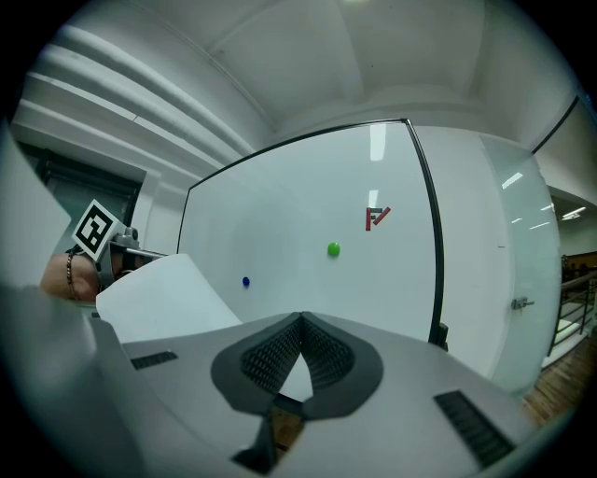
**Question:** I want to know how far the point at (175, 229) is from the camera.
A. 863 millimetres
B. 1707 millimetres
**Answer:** A. 863 millimetres

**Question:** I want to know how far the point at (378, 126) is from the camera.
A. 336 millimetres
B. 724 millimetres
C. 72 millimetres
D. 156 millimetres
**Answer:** A. 336 millimetres

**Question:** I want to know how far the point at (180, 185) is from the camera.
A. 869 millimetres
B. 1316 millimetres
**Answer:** A. 869 millimetres

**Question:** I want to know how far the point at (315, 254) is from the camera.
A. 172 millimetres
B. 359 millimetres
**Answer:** B. 359 millimetres

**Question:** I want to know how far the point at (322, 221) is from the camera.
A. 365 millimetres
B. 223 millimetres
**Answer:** A. 365 millimetres

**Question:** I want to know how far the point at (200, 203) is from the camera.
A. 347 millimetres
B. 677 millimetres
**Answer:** B. 677 millimetres

